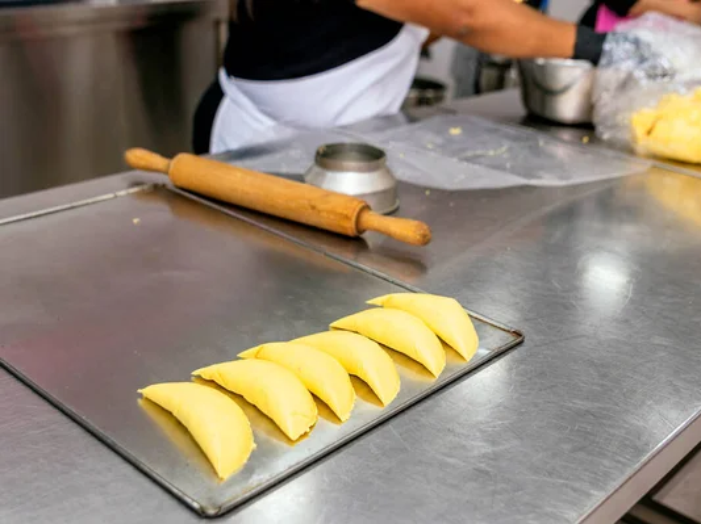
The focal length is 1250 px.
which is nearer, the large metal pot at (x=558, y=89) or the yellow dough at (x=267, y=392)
the yellow dough
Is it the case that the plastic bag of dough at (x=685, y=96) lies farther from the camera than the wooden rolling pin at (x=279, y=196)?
yes
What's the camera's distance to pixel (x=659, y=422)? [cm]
around 125.4cm
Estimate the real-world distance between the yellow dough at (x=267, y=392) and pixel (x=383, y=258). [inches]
around 14.1in
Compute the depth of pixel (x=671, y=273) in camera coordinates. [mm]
around 1526mm
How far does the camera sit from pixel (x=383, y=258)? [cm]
around 152.5cm
